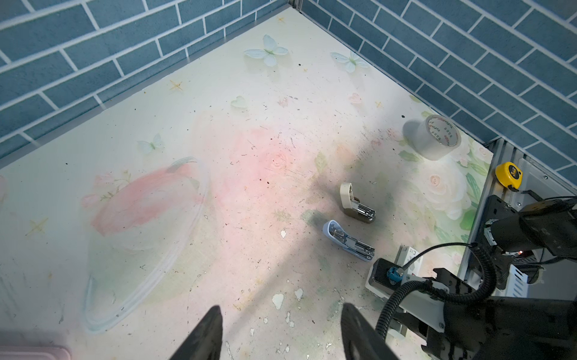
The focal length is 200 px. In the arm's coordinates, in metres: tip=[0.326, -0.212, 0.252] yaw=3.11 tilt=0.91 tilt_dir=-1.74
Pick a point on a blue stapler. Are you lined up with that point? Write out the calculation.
Blue stapler: at (346, 240)
Spot straight below the gripper: (251, 302)
Gap right in the image ≈ 0.165 m
Gap up in the image ≈ 0.091 m
Image right, in the arm's axes = (cos(yaw), sin(yaw)) = (cos(3.11), sin(3.11)) = (-1.000, 0.032)
Image up, in the arm's axes = (-sin(yaw), cos(yaw)) = (-0.032, -1.000)
Move = gap right × image right + gap up × image up = 0.165 × (-1.000, 0.032) + 0.091 × (-0.032, -1.000) = (-0.168, -0.086) m
Target = tip + move = (0.326, -0.212) + (-0.168, -0.086) = (0.158, -0.298) m
Length of the move = √((-0.168)² + (-0.086)²) = 0.189 m
Lined up (within 0.02 m)? 0.189 ≥ 0.02, so no
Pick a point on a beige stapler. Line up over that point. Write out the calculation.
Beige stapler: at (355, 202)
Spot straight below the gripper: (251, 302)
Gap right in the image ≈ 0.183 m
Gap up in the image ≈ 0.154 m
Image right, in the arm's axes = (cos(yaw), sin(yaw)) = (cos(3.11), sin(3.11)) = (-1.000, 0.032)
Image up, in the arm's axes = (-sin(yaw), cos(yaw)) = (-0.032, -1.000)
Move = gap right × image right + gap up × image up = 0.183 × (-1.000, 0.032) + 0.154 × (-0.032, -1.000) = (-0.188, -0.148) m
Target = tip + move = (0.326, -0.212) + (-0.188, -0.148) = (0.138, -0.360) m
Length of the move = √((-0.188)² + (-0.148)²) = 0.239 m
Already lined up (within 0.02 m)? 0.239 ≥ 0.02, so no
